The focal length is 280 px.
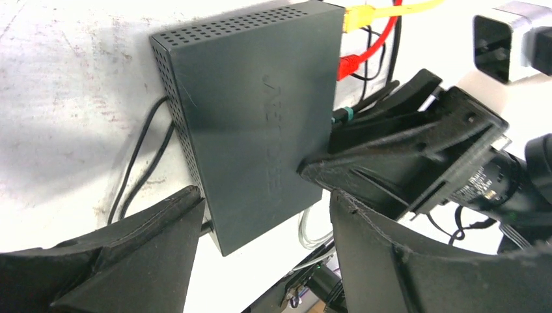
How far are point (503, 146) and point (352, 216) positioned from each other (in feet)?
0.446

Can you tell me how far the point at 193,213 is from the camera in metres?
0.133

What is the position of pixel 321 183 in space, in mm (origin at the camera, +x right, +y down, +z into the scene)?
(35, 18, 211)

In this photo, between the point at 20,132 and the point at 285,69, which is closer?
the point at 20,132

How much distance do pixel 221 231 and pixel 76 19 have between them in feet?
0.456

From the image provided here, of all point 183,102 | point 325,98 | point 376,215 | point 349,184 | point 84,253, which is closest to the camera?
point 84,253

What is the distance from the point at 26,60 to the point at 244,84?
3.31 inches

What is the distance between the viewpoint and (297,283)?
1.873 ft

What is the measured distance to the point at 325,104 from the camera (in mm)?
184

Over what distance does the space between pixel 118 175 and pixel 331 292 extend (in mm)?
522

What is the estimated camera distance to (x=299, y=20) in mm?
141

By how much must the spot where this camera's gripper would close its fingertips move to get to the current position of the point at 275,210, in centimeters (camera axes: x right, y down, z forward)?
(0.6, 2.2, 6.8)

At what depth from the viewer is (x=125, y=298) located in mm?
75

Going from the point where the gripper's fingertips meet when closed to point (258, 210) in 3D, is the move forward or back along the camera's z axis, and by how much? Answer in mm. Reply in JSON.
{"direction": "forward", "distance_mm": 54}

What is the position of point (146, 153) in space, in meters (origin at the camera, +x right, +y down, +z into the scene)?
(-0.072, -0.004, 0.158)

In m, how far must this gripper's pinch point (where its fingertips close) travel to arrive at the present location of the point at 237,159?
0.028

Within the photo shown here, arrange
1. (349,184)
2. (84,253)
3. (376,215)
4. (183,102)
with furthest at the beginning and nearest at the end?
(349,184) → (183,102) → (376,215) → (84,253)

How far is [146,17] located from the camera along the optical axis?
0.123 metres

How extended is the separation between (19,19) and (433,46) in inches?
20.84

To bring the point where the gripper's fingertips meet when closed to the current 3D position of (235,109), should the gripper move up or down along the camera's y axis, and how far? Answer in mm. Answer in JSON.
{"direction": "up", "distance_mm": 42}

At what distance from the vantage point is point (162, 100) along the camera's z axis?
148 millimetres

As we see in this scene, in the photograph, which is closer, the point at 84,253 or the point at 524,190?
the point at 84,253

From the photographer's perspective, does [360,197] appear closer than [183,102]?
No

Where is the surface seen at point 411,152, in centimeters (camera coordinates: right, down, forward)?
(8.9, -0.5, 18.2)

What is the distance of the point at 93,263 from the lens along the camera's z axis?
0.062 meters

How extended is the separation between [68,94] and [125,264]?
0.082m

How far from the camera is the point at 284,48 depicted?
14.3 centimetres
